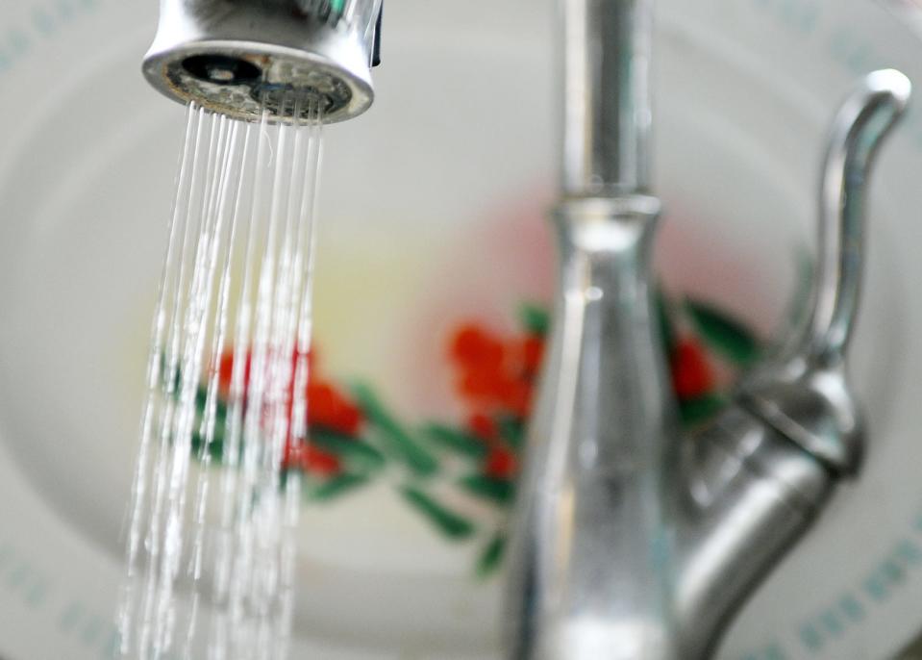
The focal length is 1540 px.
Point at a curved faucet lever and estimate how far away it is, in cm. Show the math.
Location: (837, 283)
Endpoints: (803, 447), (875, 72)
Span in pixels = sqrt((875 - 803)**2 + (447 - 72)**2) = 382 px
Actual span ~ 9.5 cm
Depth = focal length * actual span / span in pixels = 1540 * 9.5 / 382 = 38.3 cm
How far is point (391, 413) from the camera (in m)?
0.431
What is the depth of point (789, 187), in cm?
42.4
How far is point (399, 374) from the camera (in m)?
0.431
